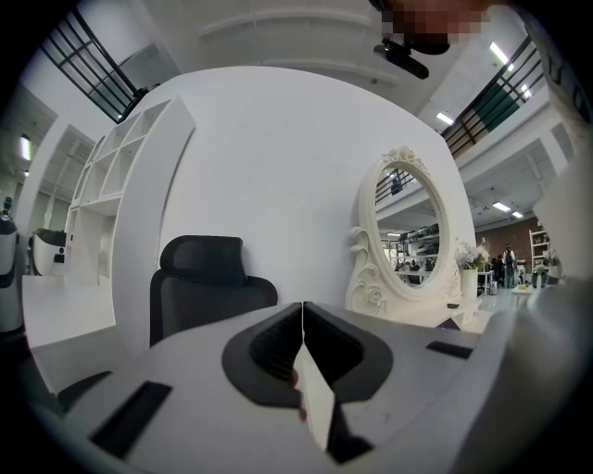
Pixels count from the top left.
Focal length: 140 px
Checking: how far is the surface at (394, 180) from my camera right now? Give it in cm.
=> roughly 55.2 centimeters
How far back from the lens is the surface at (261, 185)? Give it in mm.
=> roughly 572 millimeters
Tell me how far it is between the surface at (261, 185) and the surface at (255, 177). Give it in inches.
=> roughly 2.2 inches
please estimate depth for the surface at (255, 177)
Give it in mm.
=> roughly 579 millimeters
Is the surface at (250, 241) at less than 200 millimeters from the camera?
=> no
